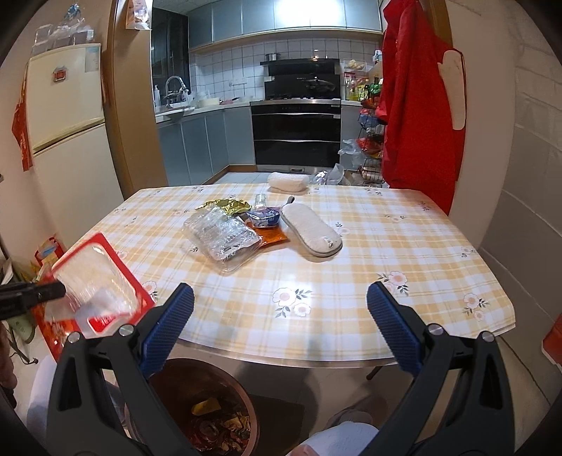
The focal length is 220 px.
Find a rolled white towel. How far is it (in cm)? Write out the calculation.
Location: (288, 182)
Opposite edges: (267, 181), (308, 185)
Size in pixels = √((308 - 267)² + (185 - 181)²) = 41 px
Physical size ≈ 13.5 cm
Depth = focal length × physical size / size in pixels = 220 × 13.5 / 41 = 72.4 cm
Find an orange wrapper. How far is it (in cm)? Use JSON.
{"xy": [270, 236], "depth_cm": 47.0}
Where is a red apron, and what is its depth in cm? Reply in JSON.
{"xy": [417, 105], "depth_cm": 52.1}
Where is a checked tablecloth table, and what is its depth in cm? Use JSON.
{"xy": [351, 280], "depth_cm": 36.4}
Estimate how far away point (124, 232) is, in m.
0.534
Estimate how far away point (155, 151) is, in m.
1.169
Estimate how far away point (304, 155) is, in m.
2.152
